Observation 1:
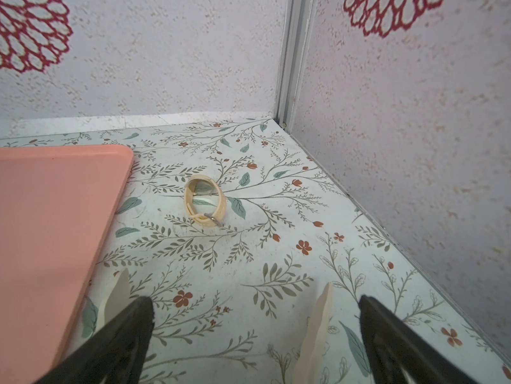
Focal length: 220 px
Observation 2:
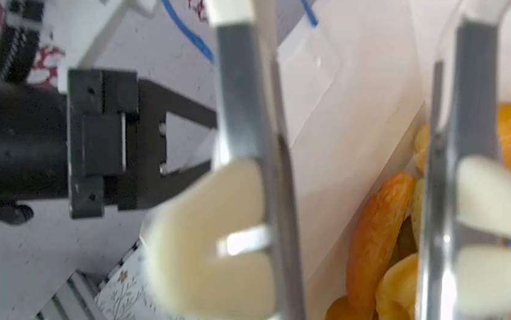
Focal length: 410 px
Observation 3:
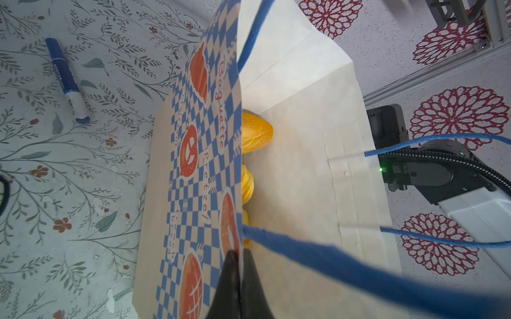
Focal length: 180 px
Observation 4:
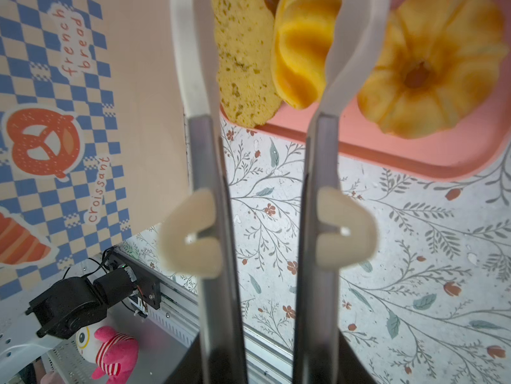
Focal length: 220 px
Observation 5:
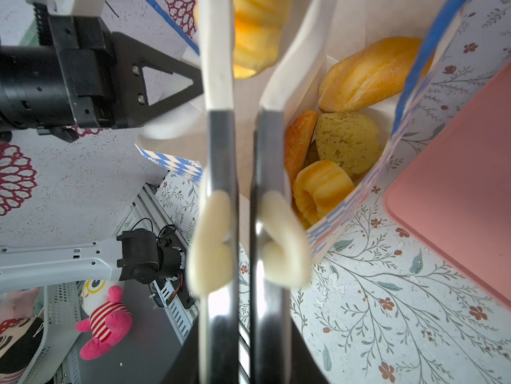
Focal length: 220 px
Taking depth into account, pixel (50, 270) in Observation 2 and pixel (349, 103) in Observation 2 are 59 centimetres apart.
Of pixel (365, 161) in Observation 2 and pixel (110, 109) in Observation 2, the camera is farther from pixel (365, 161) in Observation 2.
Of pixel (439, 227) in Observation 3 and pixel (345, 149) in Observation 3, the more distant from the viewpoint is pixel (439, 227) in Observation 3.
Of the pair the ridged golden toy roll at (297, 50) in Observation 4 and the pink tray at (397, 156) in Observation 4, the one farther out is the pink tray.
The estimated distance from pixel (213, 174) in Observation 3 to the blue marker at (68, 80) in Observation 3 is 32 centimetres.
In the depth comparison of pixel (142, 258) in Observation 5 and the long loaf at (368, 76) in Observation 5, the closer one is the long loaf at (368, 76) in Observation 5.
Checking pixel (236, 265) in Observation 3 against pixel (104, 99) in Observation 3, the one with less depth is pixel (236, 265) in Observation 3.
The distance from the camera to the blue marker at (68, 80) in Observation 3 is 27 centimetres.
